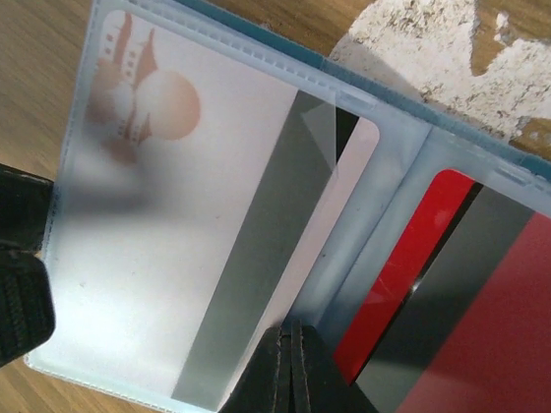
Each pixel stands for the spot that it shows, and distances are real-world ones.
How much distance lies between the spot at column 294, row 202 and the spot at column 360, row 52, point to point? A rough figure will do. 3 cm
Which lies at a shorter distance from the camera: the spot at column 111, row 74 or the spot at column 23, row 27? the spot at column 111, row 74
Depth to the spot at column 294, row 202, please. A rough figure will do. 8 cm
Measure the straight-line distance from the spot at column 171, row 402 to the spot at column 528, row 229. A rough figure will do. 9 cm
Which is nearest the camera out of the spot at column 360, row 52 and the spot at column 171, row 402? the spot at column 360, row 52
